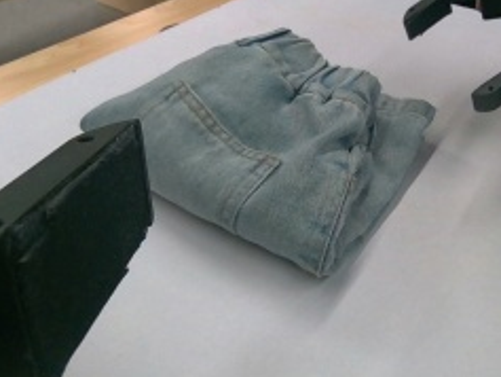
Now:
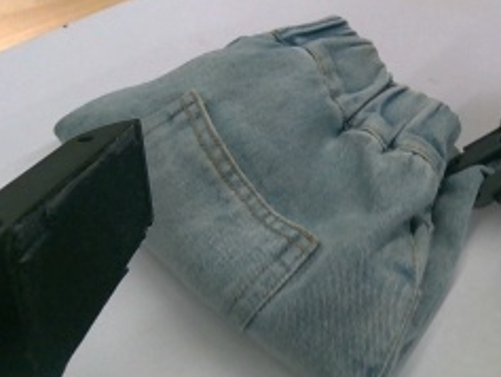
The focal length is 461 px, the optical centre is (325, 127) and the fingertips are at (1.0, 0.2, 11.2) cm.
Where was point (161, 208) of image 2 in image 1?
[166, 154]
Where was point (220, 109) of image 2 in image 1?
[202, 88]
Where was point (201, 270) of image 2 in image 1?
[199, 186]
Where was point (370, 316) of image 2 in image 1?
[320, 191]
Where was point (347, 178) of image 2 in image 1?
[300, 125]
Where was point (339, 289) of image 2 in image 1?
[296, 177]
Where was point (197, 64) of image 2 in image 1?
[182, 65]
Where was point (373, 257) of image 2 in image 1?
[318, 156]
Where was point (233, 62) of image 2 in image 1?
[208, 59]
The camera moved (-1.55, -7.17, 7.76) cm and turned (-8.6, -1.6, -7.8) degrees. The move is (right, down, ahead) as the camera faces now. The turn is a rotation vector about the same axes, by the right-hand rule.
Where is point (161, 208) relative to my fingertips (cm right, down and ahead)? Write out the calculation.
Match in image 1: (166, 154)
Lens distortion: small
Corrected for the turn = (166, 154) rotated by (8.6, 1.6, 7.8) degrees = (182, 64)
Parallax in y = 64 - 208 = -144 px
Pixels from centre = 64 - 127 = -63 px
Depth = (focal length × move down - pixels from centre × move ahead) / parallax = (461 × (-7.17) - (-63) × 7.76) / (-144) = (-3305.37 - (-488.88)) / (-144) = -2816.49 / (-144) = 19.6 cm
Right of the camera = (x - centre x) × depth / focal length = (161 - 325) × 19.6 / 461 = -7.0 cm
Down from the camera = (y - centre y) × depth / focal length = (208 - 127) × 19.6 / 461 = 3.4 cm
Offset = (right, down, depth) - fingertips = (-7.0, 3.4, 19.6) - (1.0, 0.2, 11.2) = (-8.0, 3.2, 8.4) cm
Between the fingers? no
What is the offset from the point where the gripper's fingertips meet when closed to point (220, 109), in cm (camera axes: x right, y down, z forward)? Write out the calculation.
Match in image 1: (202, 88)
Lens distortion: small
Corrected for the turn = (202, 88) rotated by (8.6, 1.6, 7.8) degrees = (224, 2)
Parallax in y = 2 - 109 = -107 px
Pixels from centre = 2 - 127 = -125 px
Depth = (focal length × move down - pixels from centre × move ahead) / parallax = (461 × (-7.17) - (-125) × 7.76) / (-107) = (-3305.37 - (-970)) / (-107) = -2335.37 / (-107) = 21.8 cm
Right of the camera = (x - centre x) × depth / focal length = (220 - 325) × 21.8 / 461 = -5.0 cm
Down from the camera = (y - centre y) × depth / focal length = (109 - 127) × 21.8 / 461 = -0.9 cm
Offset = (right, down, depth) - fingertips = (-5.0, -0.9, 21.8) - (1.0, 0.2, 11.2) = (-6.0, -1.1, 10.6) cm
Between the fingers? no
